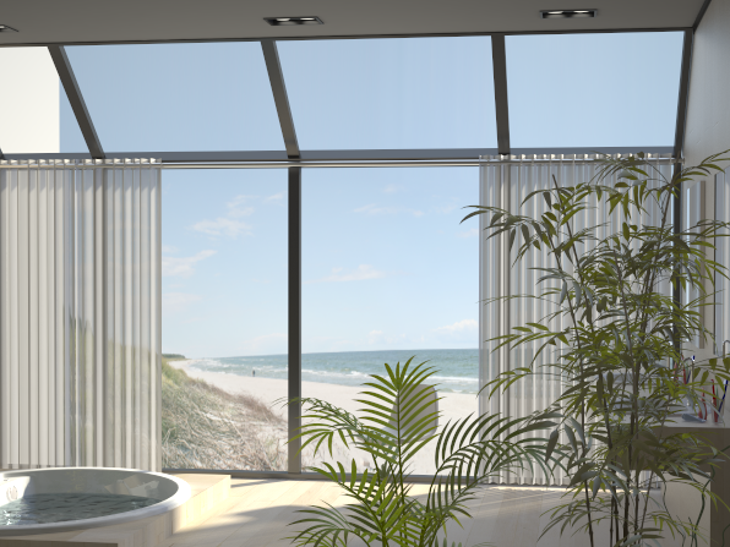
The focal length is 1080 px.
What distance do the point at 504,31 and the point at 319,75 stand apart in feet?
37.3

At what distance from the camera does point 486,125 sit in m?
17.1

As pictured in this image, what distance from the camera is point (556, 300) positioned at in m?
6.74

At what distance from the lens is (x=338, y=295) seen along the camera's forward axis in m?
17.4

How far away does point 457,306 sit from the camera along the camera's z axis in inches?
679

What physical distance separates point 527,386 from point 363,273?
1066 cm

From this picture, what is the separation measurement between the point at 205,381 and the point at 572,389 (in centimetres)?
1453

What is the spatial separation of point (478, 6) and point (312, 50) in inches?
471

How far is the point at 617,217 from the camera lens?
6618 millimetres

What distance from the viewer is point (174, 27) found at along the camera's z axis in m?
6.26

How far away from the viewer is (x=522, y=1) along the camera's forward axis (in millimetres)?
5509

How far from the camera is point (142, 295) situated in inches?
284

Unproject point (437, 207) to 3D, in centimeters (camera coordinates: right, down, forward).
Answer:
(117, -106, 1727)

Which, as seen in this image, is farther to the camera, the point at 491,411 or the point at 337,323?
the point at 337,323

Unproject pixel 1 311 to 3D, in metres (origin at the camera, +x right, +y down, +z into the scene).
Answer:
(-2.41, 0.25, 7.40)

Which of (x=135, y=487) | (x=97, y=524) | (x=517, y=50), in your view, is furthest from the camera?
(x=517, y=50)

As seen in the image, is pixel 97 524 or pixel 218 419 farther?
pixel 218 419

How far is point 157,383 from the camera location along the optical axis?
725 cm

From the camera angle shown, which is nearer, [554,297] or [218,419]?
[554,297]

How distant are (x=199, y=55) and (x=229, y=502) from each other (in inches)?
459

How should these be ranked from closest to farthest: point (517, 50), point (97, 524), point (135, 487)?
point (97, 524) < point (135, 487) < point (517, 50)

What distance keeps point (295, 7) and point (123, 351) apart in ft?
9.02

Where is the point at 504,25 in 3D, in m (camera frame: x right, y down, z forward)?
(0.78, -1.39, 6.04)
